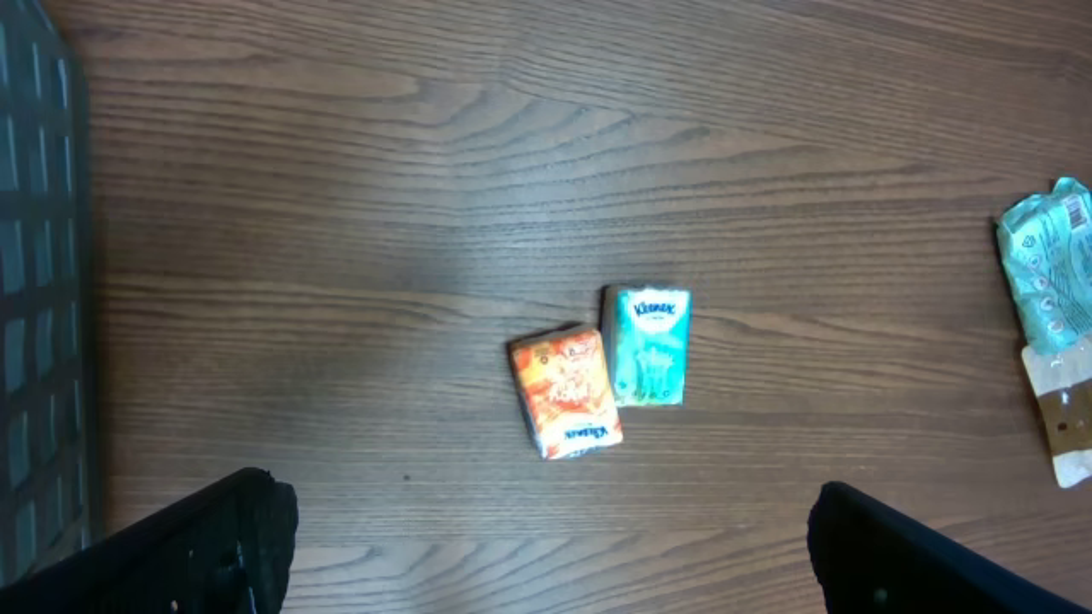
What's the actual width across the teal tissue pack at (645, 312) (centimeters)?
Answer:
I'd say 5.1 cm.
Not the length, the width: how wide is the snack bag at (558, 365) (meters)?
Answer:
I'd put it at 0.052 m.
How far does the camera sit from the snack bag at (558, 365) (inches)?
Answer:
Close to 12.8 in.
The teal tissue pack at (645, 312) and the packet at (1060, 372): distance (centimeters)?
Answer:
That's roughly 38.0 cm.
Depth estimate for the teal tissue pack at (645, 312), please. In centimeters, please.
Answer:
The depth is 33.5 cm.
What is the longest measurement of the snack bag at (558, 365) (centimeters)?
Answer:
Around 7.7 cm long.
